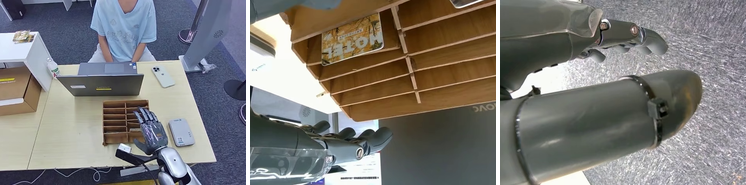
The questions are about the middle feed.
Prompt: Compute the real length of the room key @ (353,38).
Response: About 5.5cm

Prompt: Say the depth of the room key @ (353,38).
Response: About 13.9cm

